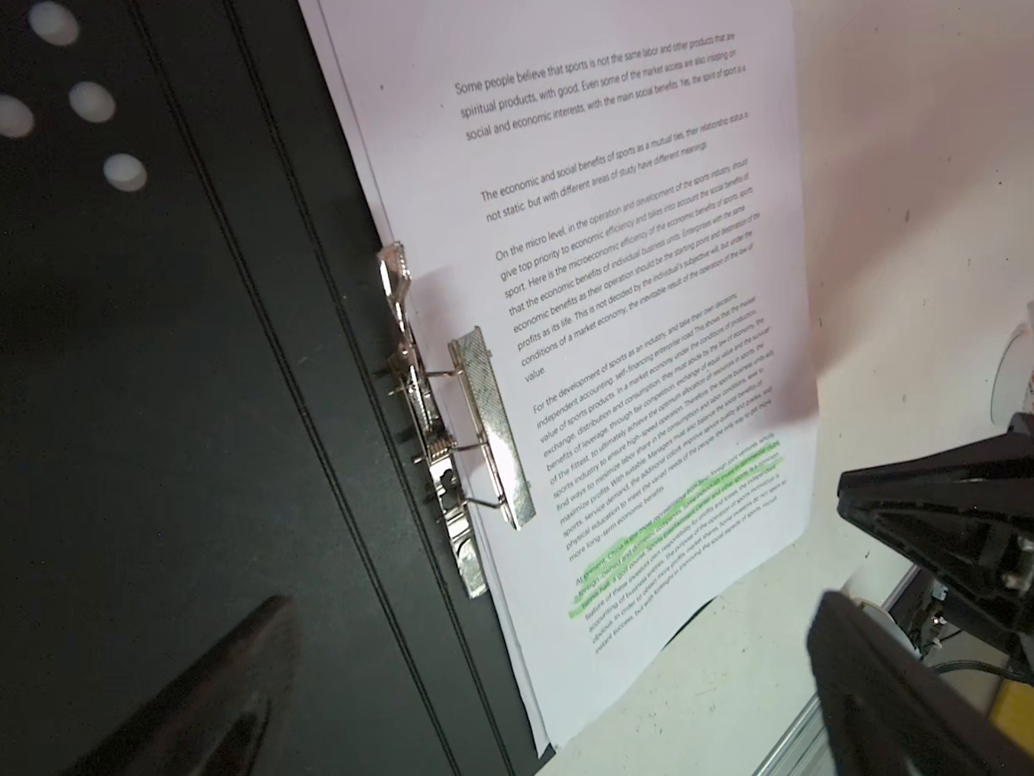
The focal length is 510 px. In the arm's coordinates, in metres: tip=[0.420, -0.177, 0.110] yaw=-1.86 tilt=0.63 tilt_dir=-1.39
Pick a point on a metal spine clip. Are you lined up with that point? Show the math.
Metal spine clip: pixel (469, 347)
Spot straight below the gripper: (388, 454)
Gap right in the picture ~ 0.028 m
Gap up in the picture ~ 0.031 m
Picture right, in the arm's axes = (cos(yaw), sin(yaw)) = (cos(-1.86), sin(-1.86)) = (-0.285, -0.958)
Picture up, in the arm's axes = (-sin(yaw), cos(yaw)) = (0.958, -0.285)
Move = gap right * picture right + gap up * picture up = 0.028 * (-0.285, -0.958) + 0.031 * (0.958, -0.285) = (0.022, -0.036) m
New position = tip + move = (0.420, -0.177) + (0.022, -0.036) = (0.442, -0.213) m
Distance to move = sqrt(0.022**2 + (-0.036)**2) = 0.042 m
Lined up (within 0.02 m)? 0.042 >= 0.02, so no
